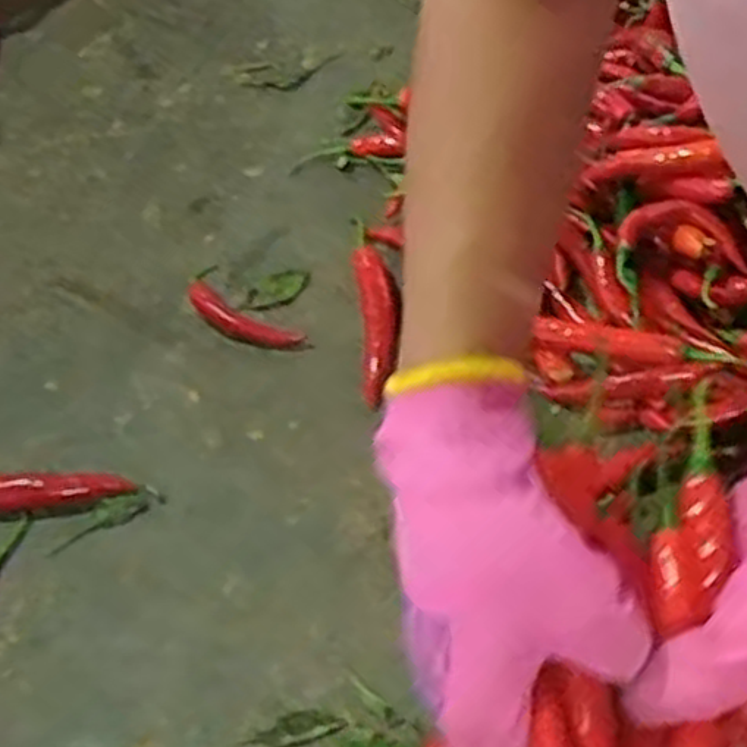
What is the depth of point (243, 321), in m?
0.66
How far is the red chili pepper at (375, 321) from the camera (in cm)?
66.0
